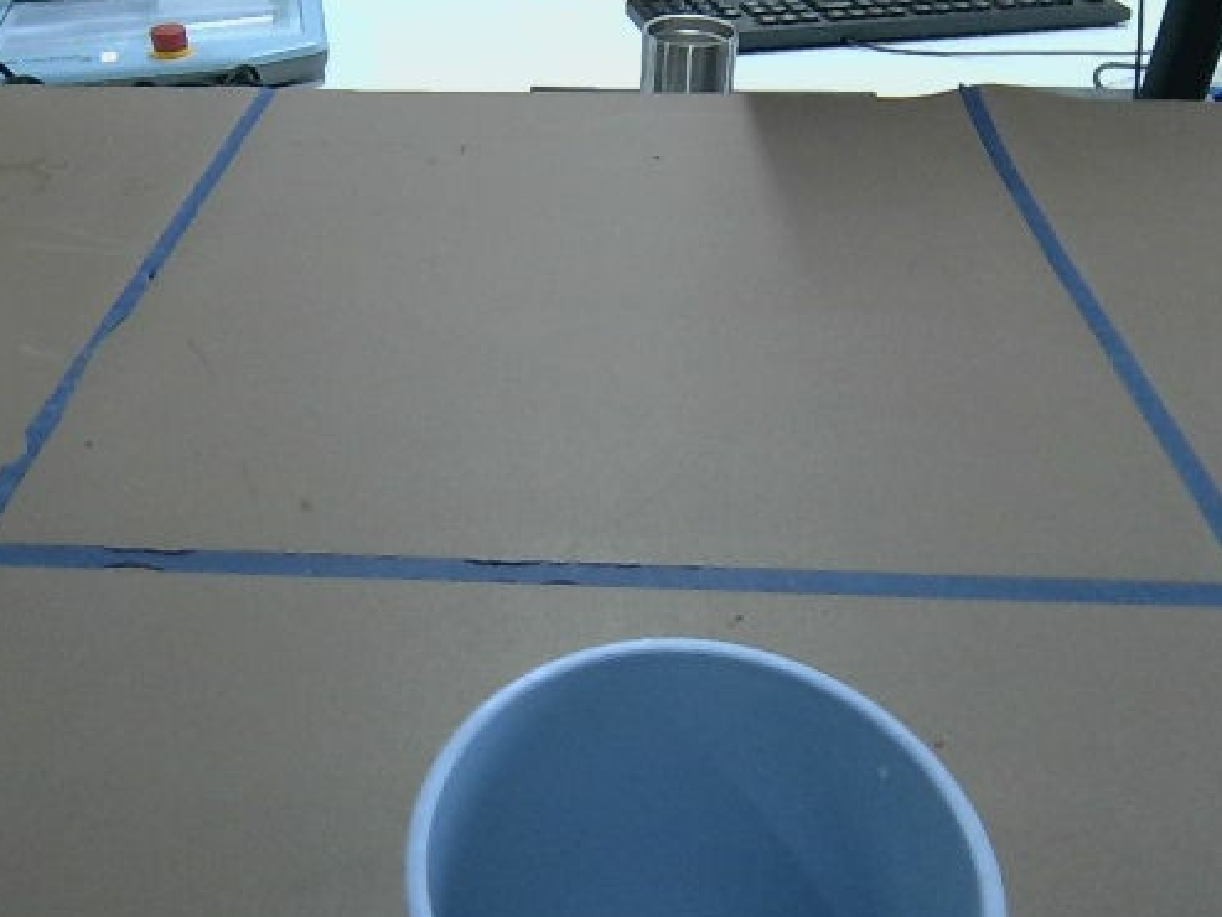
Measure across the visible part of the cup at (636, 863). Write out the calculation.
True size: about 7.9 cm
Edge pixels: (407, 863), (995, 863)
Apparent size = 995 - 407 = 588 px
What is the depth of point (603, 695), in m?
0.184
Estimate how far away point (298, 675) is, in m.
0.318
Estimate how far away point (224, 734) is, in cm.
30.2
